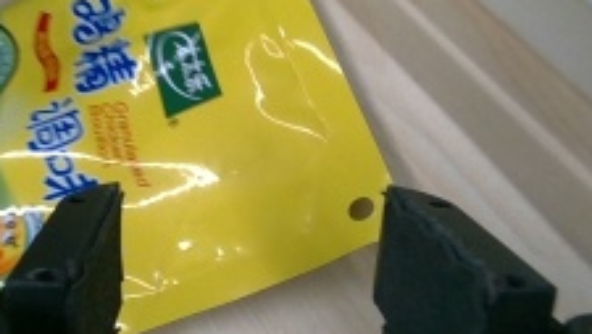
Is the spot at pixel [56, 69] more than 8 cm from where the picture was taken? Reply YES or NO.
YES.
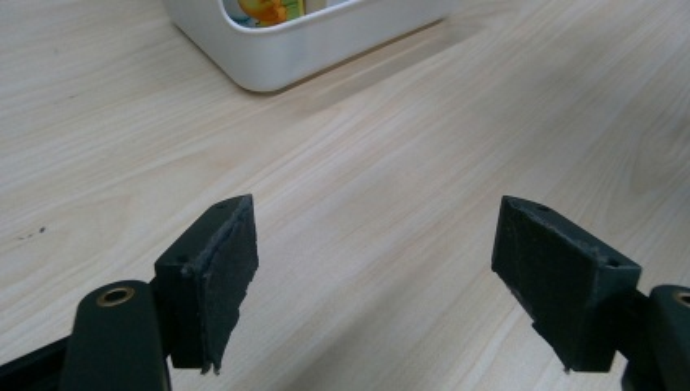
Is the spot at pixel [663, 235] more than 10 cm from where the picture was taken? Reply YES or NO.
YES.
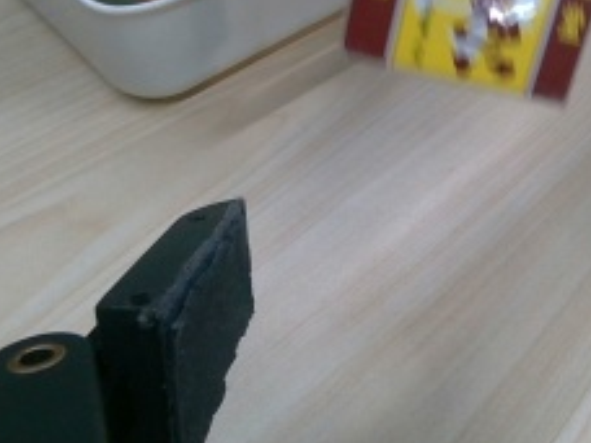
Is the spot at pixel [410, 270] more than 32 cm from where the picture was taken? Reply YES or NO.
NO.
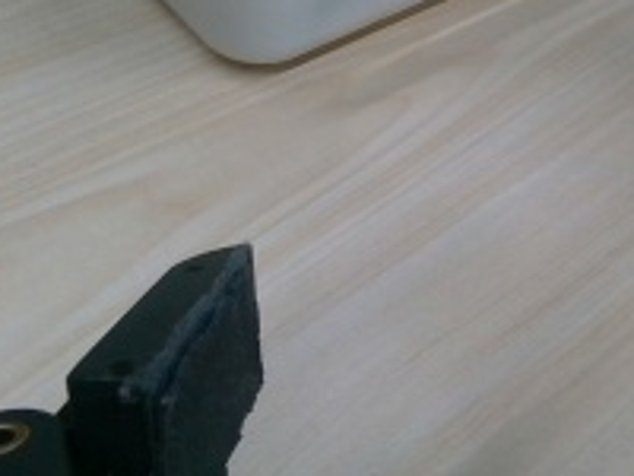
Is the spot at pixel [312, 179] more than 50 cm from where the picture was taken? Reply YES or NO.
NO.
